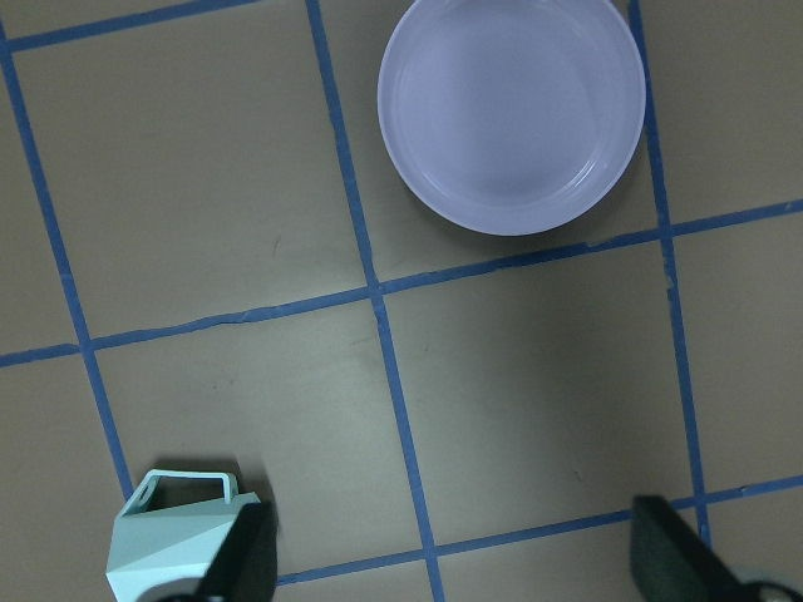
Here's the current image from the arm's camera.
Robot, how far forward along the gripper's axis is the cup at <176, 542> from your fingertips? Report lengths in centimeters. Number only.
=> 26.0
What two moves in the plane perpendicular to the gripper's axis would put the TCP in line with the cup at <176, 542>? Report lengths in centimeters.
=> left: 18.7, then down: 15.3
